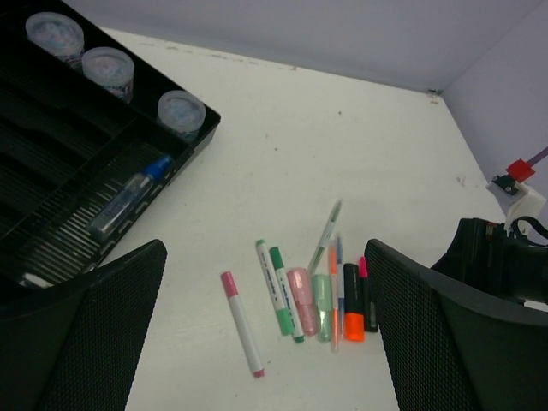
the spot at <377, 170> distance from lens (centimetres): 61
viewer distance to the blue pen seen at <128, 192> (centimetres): 37
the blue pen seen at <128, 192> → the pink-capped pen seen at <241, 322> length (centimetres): 19
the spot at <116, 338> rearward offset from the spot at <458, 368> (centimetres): 3
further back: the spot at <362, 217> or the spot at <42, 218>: spot at <362, 217>
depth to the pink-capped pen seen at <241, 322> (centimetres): 38
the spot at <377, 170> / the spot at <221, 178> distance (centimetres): 30
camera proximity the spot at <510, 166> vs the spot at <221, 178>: spot at <510, 166>
